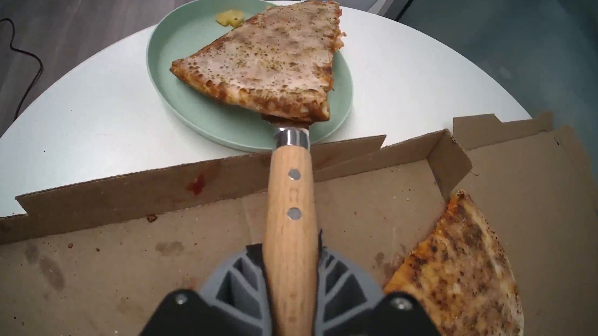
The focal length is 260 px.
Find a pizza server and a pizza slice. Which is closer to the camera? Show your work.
Pizza server: pixel (290, 225), depth ≈ 10.0 cm
Pizza slice: pixel (266, 63), depth ≈ 17.8 cm
Comparison: 10.0 < 17.8
Closer to the camera: pizza server
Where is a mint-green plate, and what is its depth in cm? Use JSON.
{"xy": [172, 89], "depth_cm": 20.4}
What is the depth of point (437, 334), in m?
0.061
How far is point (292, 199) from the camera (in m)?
0.107
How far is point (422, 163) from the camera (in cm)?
26.3
